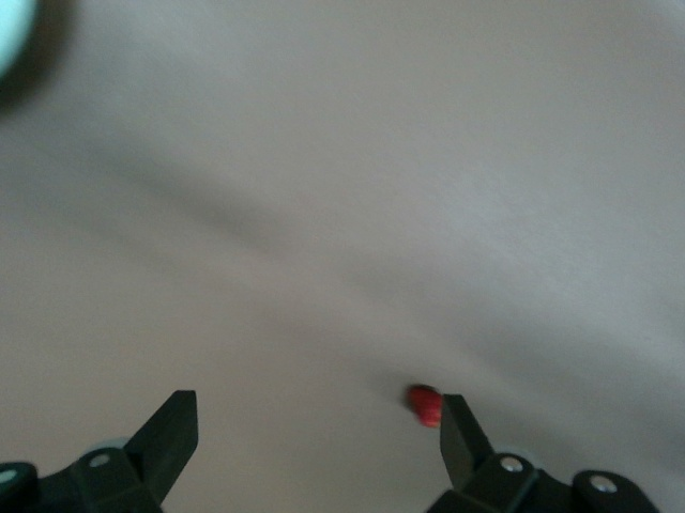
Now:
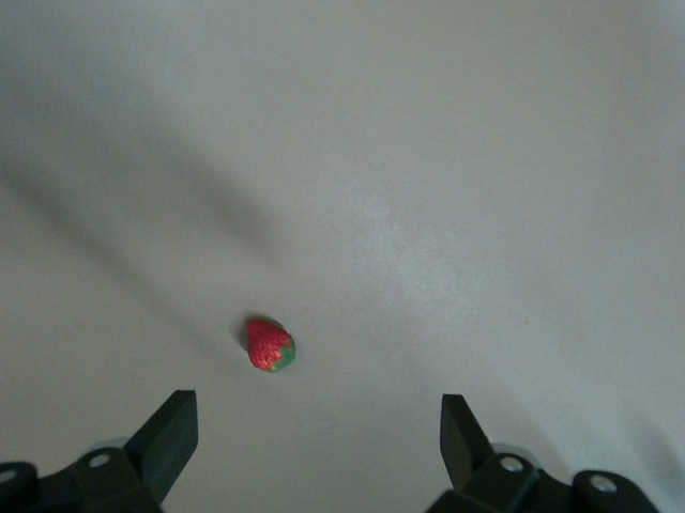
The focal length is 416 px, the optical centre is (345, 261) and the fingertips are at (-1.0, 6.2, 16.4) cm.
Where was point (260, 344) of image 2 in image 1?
[426, 409]
